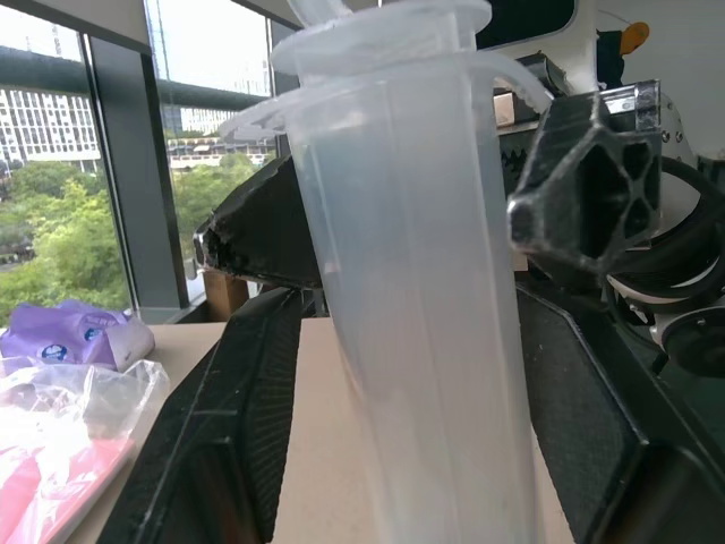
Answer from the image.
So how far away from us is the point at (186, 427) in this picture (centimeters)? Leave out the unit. 6.0
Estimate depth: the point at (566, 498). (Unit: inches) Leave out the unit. 2.7
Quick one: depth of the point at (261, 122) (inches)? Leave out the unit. 3.3
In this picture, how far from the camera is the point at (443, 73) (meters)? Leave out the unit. 0.066
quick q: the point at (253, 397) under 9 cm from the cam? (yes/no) Yes.
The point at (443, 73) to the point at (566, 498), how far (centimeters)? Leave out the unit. 6.8
